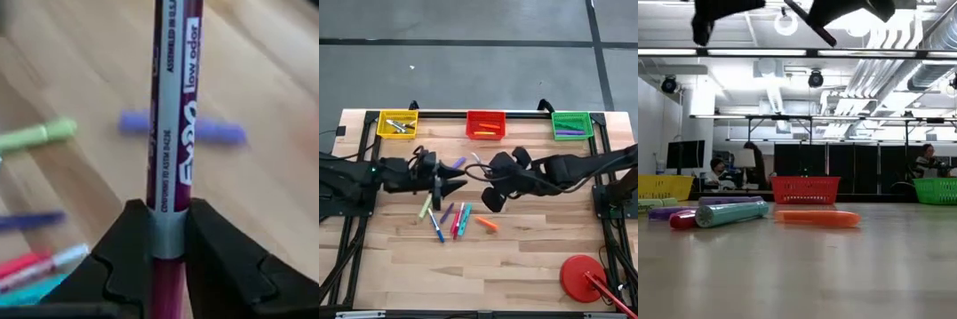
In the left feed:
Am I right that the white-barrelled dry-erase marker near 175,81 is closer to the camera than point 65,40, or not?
yes
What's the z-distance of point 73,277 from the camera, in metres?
0.067 metres
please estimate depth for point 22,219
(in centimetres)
36.4 centimetres
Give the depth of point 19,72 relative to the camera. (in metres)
0.447 metres
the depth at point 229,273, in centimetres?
6.9 centimetres
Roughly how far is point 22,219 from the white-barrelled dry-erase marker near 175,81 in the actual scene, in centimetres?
31.2 centimetres
